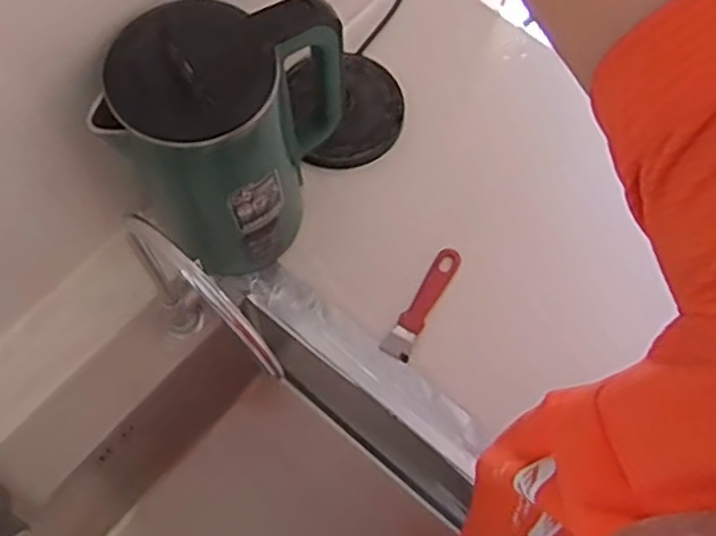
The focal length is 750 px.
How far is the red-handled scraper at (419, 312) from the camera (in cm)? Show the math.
Edge pixels: (457, 251), (391, 356)
Actual span ≈ 12.3 cm
Span in pixels = √((457 - 391)² + (356 - 251)²) = 124 px
Distance = focal length × actual span / span in pixels = 750 × 12.3 / 124 = 74.4 cm
